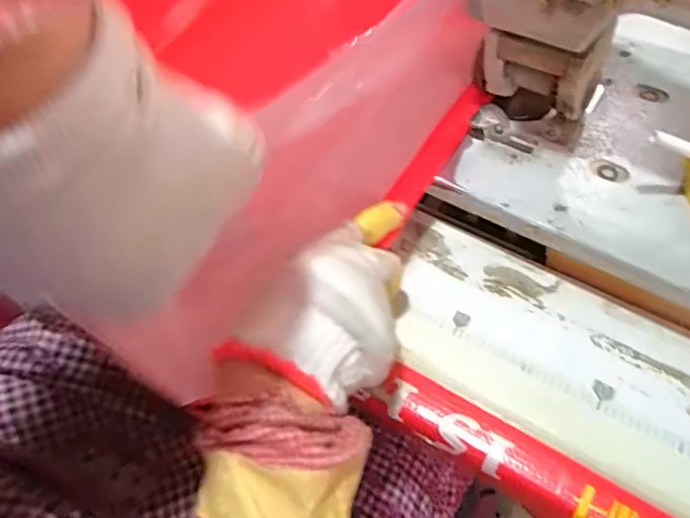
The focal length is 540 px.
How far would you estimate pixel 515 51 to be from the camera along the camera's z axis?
346 millimetres

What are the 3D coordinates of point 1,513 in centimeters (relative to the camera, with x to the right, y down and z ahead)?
(-17.9, 13.4, 32.7)

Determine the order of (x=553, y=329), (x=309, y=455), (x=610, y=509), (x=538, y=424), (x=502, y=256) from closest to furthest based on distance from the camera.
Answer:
1. (x=309, y=455)
2. (x=610, y=509)
3. (x=538, y=424)
4. (x=553, y=329)
5. (x=502, y=256)

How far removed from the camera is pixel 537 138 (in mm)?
389

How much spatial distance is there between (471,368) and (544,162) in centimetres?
15.4

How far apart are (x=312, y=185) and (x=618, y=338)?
0.233 meters

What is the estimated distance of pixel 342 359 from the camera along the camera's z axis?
0.284 meters

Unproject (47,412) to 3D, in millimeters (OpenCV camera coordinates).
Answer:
(-219, 113, 453)

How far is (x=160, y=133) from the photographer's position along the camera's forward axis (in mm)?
153

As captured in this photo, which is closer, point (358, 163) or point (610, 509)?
point (610, 509)

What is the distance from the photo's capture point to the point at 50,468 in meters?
0.448

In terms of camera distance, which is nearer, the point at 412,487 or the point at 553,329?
the point at 553,329

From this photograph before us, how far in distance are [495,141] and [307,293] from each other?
196 millimetres

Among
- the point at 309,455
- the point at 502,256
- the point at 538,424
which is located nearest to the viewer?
the point at 309,455

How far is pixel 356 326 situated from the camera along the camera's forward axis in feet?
0.945

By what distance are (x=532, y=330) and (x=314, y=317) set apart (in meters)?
0.162

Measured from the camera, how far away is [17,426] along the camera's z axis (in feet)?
1.469

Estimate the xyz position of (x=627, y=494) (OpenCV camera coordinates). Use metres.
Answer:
(0.158, 0.131, 0.295)

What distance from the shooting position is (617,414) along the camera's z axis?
0.323 metres

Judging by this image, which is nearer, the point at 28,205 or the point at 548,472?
the point at 28,205

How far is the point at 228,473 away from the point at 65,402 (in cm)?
26.1

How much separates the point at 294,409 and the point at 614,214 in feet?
0.782

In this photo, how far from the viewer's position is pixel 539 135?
0.391 meters
